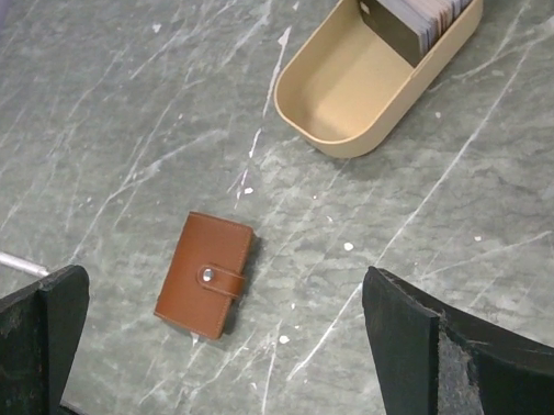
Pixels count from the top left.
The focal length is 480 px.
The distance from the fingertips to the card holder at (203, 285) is 282 millimetres.
